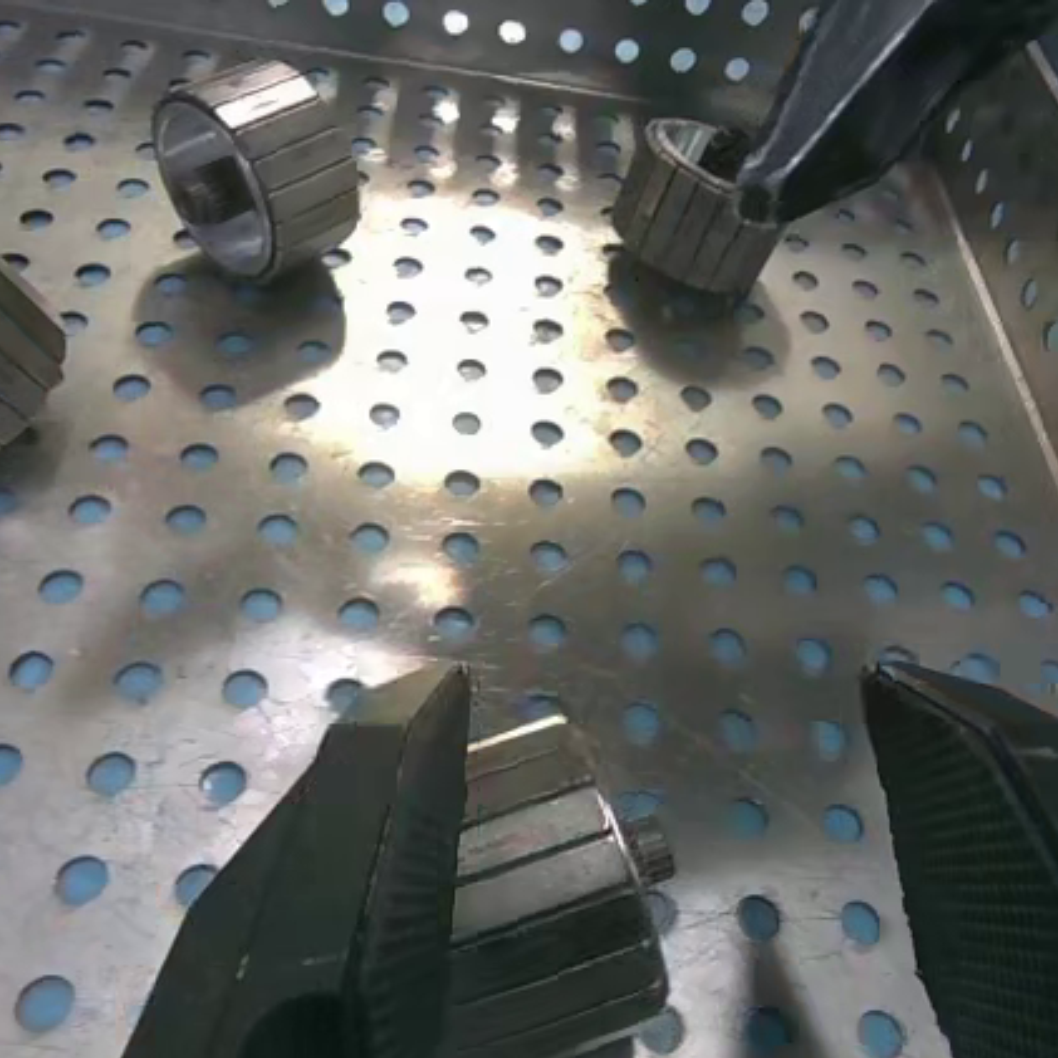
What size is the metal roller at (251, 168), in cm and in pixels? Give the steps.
True size: about 3.5 cm
Edge pixels: (174, 205), (338, 128)
Size in pixels = sqrt((338 - 174)^2 + (205 - 128)^2) = 181 px
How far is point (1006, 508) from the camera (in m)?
0.187
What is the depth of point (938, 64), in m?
0.093
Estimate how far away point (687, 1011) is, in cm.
12.2
